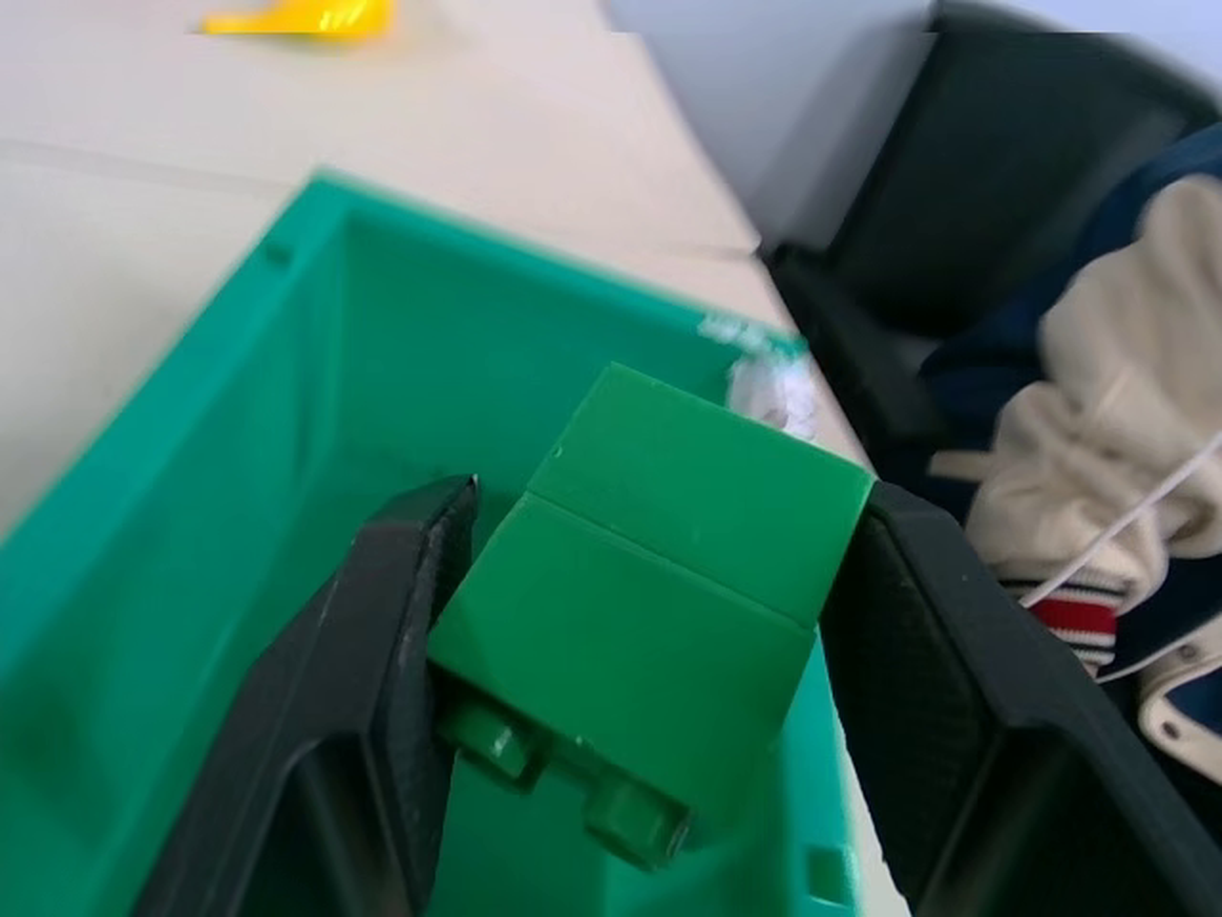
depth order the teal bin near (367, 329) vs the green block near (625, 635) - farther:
the teal bin
